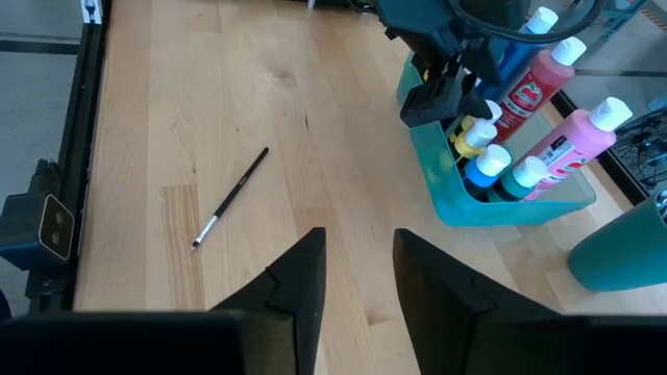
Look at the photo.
Prompt: What's the remaining forward stroke to the teal tray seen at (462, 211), in mm? Roughly is fine. Number only.
Response: 244

Prompt: Which way is the teal tray from the gripper, left or right?
Response: right

